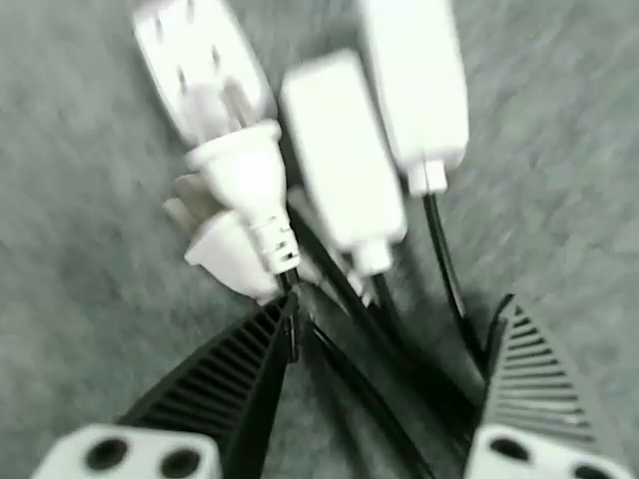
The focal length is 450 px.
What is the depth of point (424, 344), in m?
0.128
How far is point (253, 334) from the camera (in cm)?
11.2
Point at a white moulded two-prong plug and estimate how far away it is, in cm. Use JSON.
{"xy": [245, 180], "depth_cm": 12.0}
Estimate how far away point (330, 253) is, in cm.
12.3
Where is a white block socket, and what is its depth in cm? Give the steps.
Pixel: (195, 60)
Endpoints: (153, 82), (248, 43)
Span in pixels = √((248 - 153)² + (82 - 43)²) = 103 px
Actual span ≈ 3.1 cm
Depth = focal length × actual span / span in pixels = 450 × 3.1 / 103 = 13.5 cm
